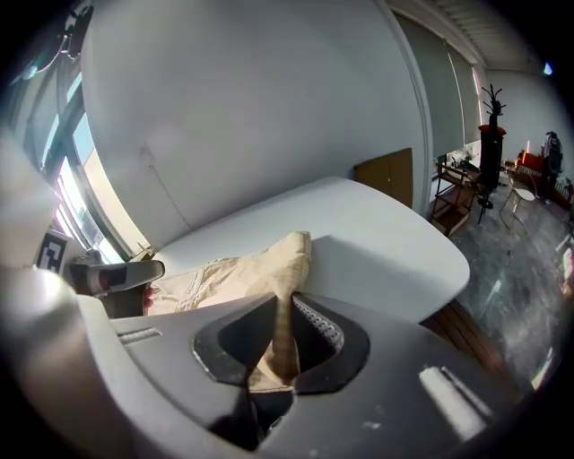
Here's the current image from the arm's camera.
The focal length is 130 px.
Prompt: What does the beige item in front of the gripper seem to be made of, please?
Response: It seems to be made of fabric.

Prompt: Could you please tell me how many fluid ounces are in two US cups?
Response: There are 16 US fluid ounces in two US cups.

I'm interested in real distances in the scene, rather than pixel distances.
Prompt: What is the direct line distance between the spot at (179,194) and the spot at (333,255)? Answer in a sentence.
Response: My estimate is 0.843 m.

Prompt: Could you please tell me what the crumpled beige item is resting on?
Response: The white table.

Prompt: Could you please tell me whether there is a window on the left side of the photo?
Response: Yes, there is.

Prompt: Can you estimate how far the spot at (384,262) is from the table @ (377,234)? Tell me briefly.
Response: Roughly 0.065 m.

